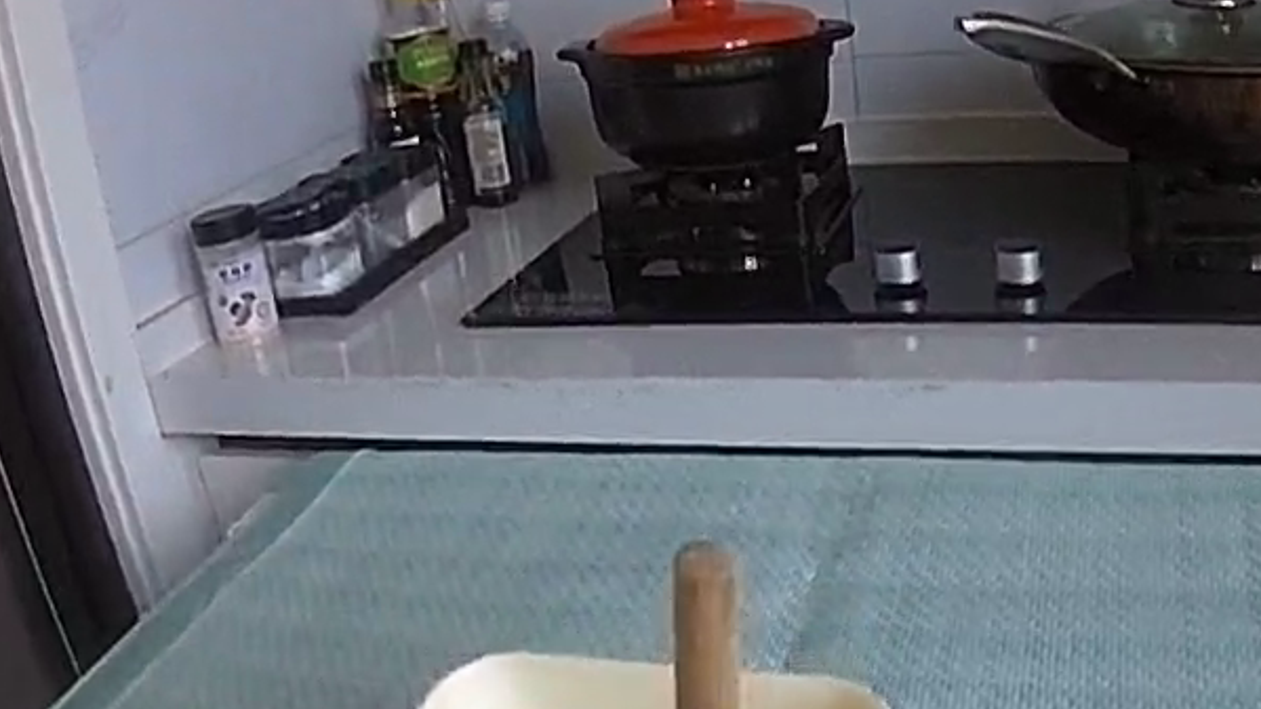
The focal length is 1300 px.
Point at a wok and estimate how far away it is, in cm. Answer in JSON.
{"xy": [1215, 80], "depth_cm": 83.5}
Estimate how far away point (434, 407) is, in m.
0.92
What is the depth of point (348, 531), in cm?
83.6
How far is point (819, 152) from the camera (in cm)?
111.1
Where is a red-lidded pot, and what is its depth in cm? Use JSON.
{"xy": [699, 80], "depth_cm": 101.1}
